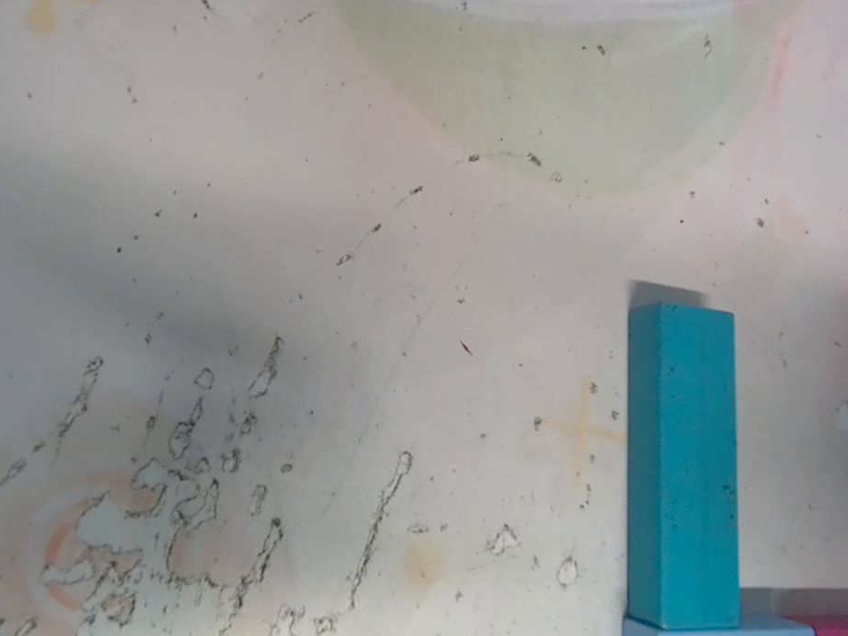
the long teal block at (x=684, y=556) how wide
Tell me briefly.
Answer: I'd put it at 3.1cm.
